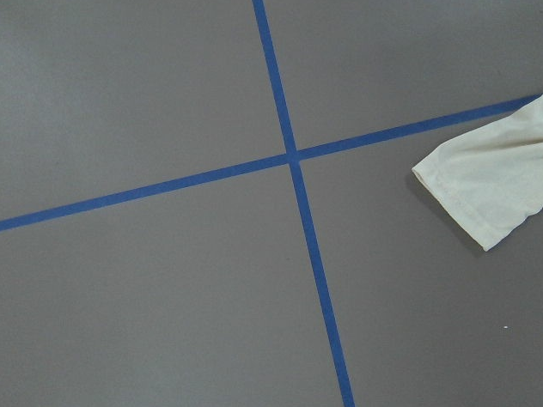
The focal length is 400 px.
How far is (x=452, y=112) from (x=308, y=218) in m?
0.171

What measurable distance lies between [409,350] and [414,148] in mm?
191

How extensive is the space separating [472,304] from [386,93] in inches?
8.55

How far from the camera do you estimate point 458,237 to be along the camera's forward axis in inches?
14.80

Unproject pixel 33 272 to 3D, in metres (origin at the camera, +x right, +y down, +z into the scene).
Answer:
(-0.241, 0.070, 0.404)

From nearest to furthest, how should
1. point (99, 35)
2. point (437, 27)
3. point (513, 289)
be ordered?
1. point (513, 289)
2. point (437, 27)
3. point (99, 35)

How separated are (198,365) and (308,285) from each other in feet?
0.430

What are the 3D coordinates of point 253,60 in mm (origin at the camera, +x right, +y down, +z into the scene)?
(-19, -145, 406)

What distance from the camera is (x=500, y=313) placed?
0.369m

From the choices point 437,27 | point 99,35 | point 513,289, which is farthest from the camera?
point 99,35

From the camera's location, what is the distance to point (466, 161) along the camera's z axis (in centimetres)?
36.8

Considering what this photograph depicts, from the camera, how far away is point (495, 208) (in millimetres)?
367

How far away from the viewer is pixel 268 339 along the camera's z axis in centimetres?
38.3

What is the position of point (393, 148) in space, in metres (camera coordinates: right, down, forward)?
(0.118, -0.054, 0.386)

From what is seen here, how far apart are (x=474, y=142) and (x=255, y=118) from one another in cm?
20.7

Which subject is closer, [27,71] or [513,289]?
[513,289]

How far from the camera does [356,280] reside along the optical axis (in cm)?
38.1

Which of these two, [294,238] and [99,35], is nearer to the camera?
[294,238]

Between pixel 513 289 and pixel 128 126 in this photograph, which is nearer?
pixel 513 289

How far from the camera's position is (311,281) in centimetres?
38.3

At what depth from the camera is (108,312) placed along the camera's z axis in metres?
0.396

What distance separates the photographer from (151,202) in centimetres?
40.1

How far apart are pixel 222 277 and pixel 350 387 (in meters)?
0.159
